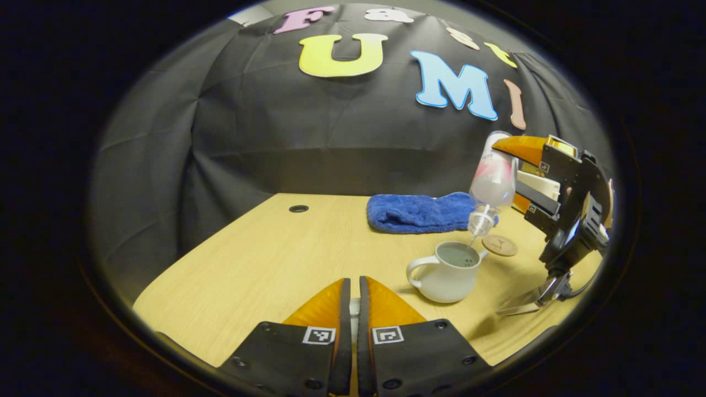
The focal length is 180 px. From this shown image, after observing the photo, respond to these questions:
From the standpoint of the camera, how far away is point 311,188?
643 mm

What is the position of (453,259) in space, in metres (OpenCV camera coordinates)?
(0.140, 0.086, 0.208)

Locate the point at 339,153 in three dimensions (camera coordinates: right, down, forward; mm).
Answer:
(-48, -202, 579)

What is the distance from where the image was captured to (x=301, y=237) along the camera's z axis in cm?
35.0

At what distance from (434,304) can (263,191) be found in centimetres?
68.6

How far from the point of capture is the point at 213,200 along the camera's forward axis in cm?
60.8

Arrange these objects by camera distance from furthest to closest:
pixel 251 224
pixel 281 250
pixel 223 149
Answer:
pixel 223 149 → pixel 251 224 → pixel 281 250

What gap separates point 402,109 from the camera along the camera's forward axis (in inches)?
20.19

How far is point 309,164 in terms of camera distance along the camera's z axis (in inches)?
23.49

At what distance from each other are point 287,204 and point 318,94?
0.45m

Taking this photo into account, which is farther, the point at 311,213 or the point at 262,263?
the point at 311,213

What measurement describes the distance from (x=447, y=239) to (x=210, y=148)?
88.1 cm

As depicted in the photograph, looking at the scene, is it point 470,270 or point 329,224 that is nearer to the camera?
point 470,270

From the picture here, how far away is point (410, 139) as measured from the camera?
1.811 feet

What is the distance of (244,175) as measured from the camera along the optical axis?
0.60m

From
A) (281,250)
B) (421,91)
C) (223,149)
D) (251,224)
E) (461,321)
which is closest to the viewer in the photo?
(461,321)

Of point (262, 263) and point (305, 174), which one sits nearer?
point (262, 263)

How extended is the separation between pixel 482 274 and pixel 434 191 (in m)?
0.46

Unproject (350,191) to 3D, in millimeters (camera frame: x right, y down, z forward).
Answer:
(-11, -55, 641)

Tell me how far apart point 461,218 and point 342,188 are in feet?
1.36

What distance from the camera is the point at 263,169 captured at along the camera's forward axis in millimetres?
597

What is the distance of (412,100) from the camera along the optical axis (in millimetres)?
495

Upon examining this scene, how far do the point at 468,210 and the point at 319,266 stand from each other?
418mm
